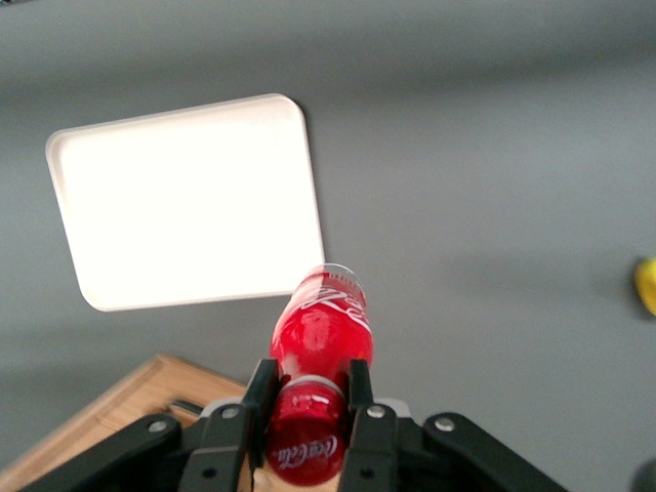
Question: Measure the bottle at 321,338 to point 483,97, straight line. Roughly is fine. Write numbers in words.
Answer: Four hundred fifty-one millimetres

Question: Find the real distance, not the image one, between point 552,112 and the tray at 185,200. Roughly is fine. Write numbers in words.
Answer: Five hundred three millimetres

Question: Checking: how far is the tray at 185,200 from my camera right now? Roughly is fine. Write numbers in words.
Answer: Five hundred sixty millimetres

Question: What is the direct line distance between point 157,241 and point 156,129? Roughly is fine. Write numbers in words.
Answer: One hundred fifty-eight millimetres

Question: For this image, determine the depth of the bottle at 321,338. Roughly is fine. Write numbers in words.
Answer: One hundred sixty-one millimetres

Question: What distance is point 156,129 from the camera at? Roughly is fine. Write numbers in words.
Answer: Five hundred forty-five millimetres

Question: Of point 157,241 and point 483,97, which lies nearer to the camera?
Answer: Point 483,97

